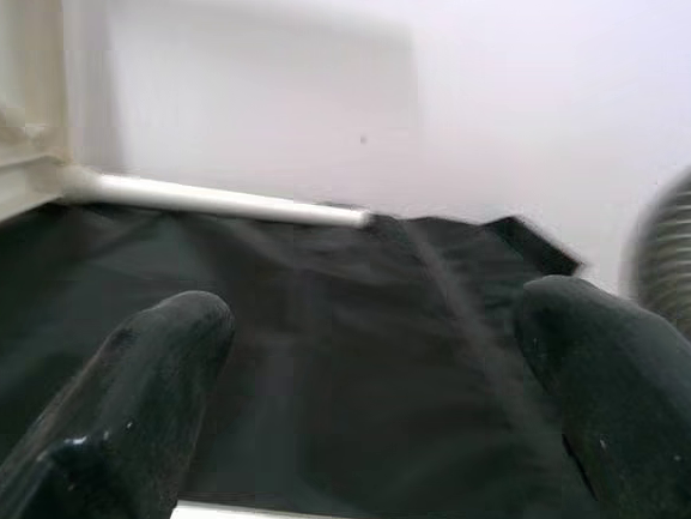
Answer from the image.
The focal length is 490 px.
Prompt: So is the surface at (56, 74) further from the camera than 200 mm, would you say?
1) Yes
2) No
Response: 1)

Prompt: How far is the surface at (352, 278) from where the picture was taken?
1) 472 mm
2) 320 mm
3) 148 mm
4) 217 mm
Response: 1)

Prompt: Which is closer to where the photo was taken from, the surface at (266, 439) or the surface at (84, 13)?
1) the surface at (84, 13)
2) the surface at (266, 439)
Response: 2)

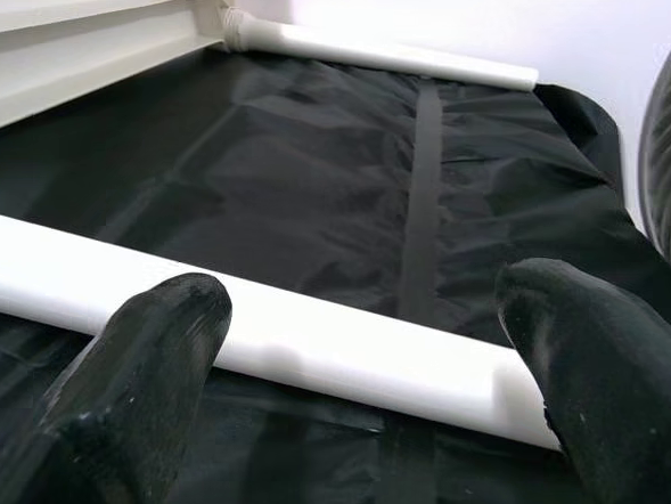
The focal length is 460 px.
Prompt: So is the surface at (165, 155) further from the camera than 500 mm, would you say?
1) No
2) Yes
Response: 1)

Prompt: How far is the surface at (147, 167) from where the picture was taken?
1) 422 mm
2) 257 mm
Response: 2)

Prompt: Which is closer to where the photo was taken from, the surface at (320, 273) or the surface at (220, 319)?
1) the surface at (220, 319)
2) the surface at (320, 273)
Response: 1)

